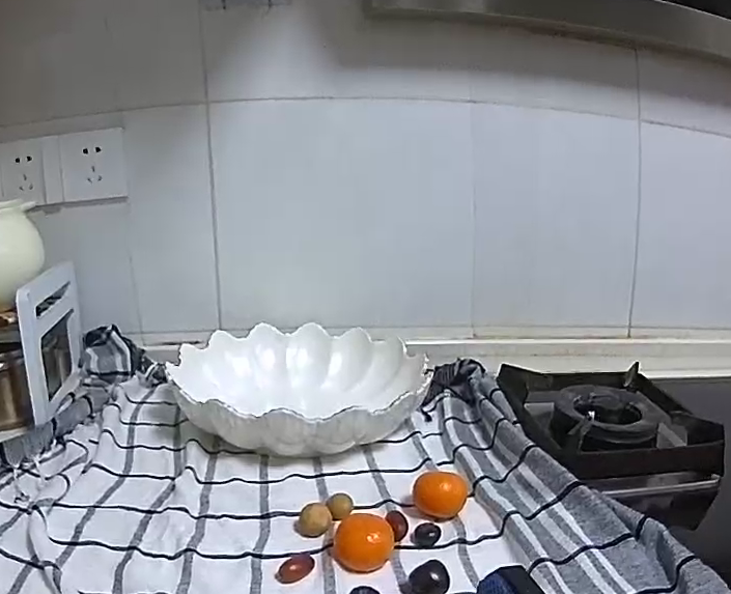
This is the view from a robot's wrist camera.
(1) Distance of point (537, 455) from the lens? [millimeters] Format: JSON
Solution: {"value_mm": 538}
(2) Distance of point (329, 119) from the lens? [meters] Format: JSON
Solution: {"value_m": 0.77}
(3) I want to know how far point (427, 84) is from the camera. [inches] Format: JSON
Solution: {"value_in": 31}
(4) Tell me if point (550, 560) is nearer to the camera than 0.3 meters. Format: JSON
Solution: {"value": false}
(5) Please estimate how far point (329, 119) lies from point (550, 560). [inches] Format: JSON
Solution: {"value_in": 22}
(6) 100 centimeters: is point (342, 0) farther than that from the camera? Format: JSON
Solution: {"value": false}
